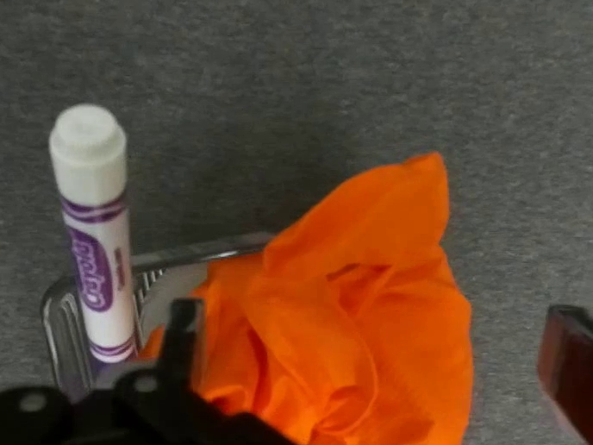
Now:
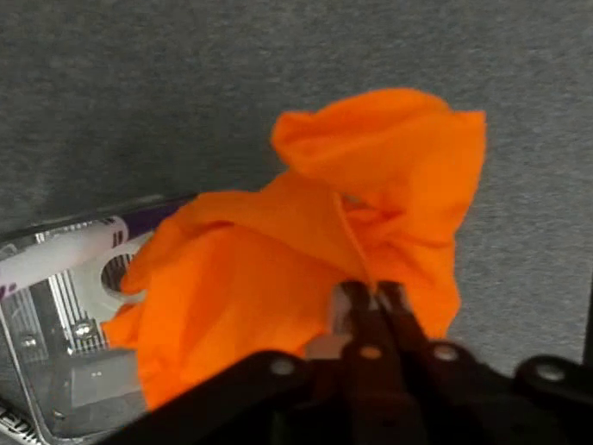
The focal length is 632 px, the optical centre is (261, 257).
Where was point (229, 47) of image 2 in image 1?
[350, 55]
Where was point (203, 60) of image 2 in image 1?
[317, 69]
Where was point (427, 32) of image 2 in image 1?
[583, 52]
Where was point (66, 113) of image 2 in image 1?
[148, 124]
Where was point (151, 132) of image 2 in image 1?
[247, 153]
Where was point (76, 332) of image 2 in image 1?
hidden
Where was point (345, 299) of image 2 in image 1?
moved
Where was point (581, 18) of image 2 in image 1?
out of view
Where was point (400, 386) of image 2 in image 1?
on the gripper
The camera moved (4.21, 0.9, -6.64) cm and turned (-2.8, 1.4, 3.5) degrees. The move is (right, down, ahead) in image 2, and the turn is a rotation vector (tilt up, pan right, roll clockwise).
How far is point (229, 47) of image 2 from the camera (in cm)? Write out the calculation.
Match in image 1: (350, 55)
Lens distortion: small
Without the rotation = (350, 55) rotated by (2.8, -1.4, -3.5) degrees = (322, 16)
Parallax in x = 322 - 229 = 93 px
Pixels from centre = 322 - 261 = 61 px
Depth = (focal length * move right - pixels from centre * move ahead) / parallax = (632 * 4.21 - 61 * (-6.64)) / 93 = (2660.72 - (-405.04)) / 93 = 3065.76 / 93 = 33.0 cm
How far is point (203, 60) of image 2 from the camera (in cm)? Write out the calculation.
Match in image 1: (317, 69)
Lens distortion: small
Without the rotation = (317, 69) rotated by (2.8, -1.4, -3.5) degrees = (290, 33)
Parallax in x = 290 - 203 = 87 px
Pixels from centre = 290 - 261 = 29 px
Depth = (focal length * move right - pixels from centre * move ahead) / parallax = (632 * 4.21 - 29 * (-6.64)) / 87 = (2660.72 - (-192.56)) / 87 = 2853.28 / 87 = 32.8 cm
